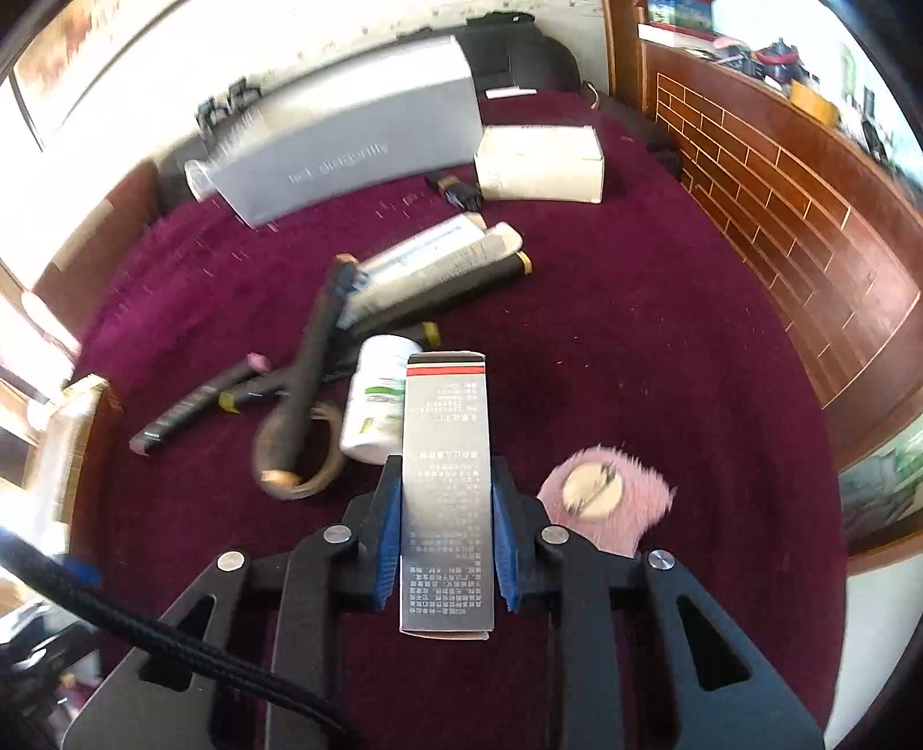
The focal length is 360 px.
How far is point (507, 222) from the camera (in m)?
0.25
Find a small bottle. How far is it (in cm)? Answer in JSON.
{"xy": [373, 420], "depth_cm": 15.3}
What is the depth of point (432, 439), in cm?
11.0
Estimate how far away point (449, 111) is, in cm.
25.2
